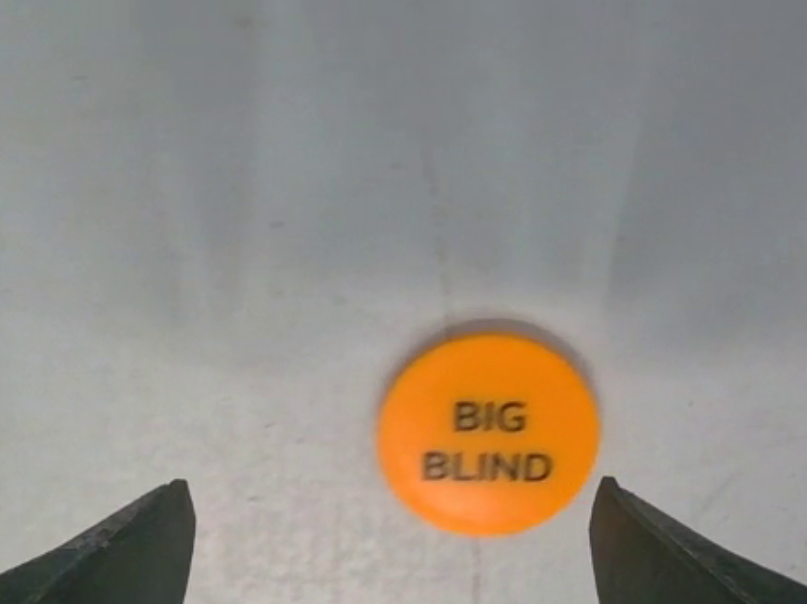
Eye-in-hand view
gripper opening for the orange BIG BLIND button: 1.9 inches
